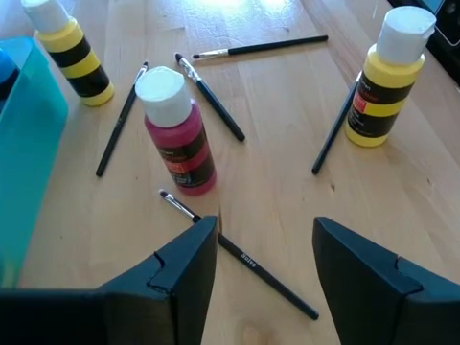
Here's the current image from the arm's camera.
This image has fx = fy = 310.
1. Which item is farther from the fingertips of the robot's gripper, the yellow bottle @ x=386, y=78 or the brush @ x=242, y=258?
The yellow bottle.
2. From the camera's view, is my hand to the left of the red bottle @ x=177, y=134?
No.
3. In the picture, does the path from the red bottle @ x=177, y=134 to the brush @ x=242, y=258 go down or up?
Down.
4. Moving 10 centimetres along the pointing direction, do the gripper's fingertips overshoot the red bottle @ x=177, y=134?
Yes.
